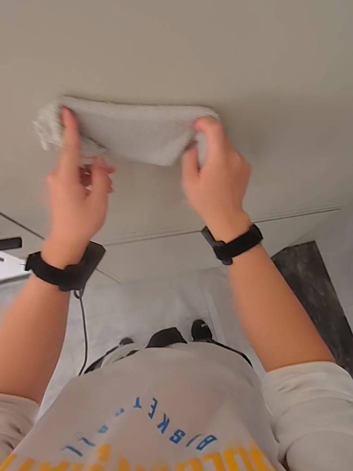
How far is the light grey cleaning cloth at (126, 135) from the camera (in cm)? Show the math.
Edges: (33, 123), (203, 136)
Physical size ≈ 20.1 cm
Size in the image = √((203 - 33)² + (136 - 123)²) = 170 px
Focal length ≈ 270 px
Distance from the camera = focal length × physical size / size in the image = 270 × 20.1 / 170 = 31.9 cm
